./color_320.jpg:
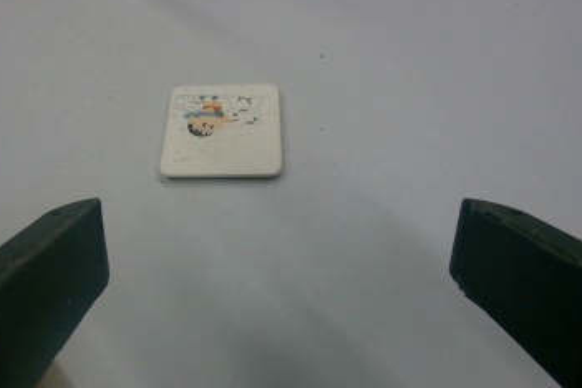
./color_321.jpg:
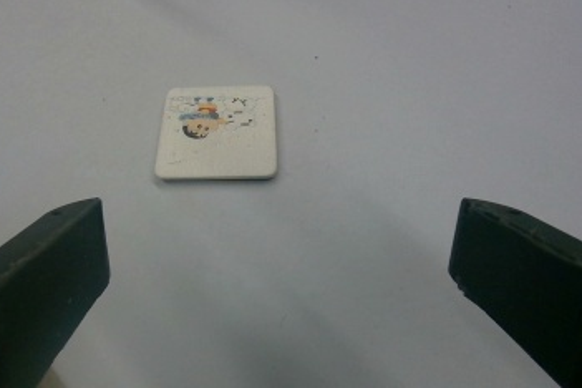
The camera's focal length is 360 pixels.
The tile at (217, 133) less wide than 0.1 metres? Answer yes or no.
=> yes
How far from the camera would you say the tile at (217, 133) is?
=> 0.180 metres
